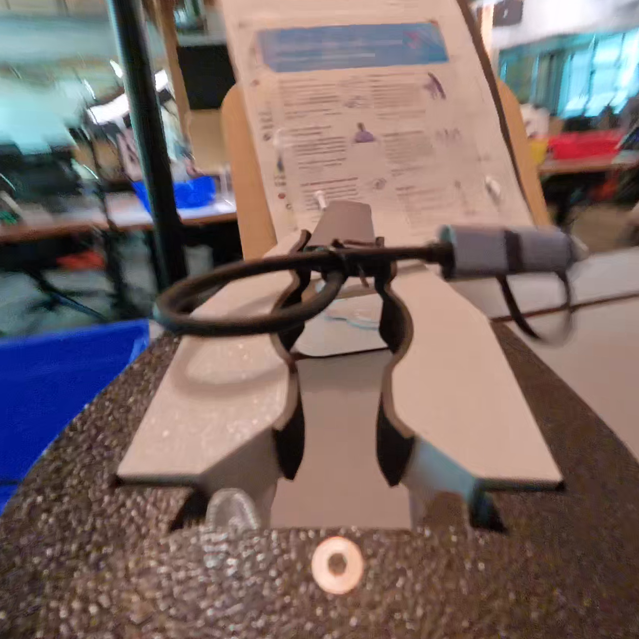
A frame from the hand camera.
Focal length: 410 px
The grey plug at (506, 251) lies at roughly 11.7 cm from the camera.
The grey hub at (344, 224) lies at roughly 13.3 cm from the camera.
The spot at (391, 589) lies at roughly 5.1 cm from the camera.
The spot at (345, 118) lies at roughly 41.0 cm from the camera.
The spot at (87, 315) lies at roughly 260.4 cm from the camera.
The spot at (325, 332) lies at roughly 51.7 cm from the camera.
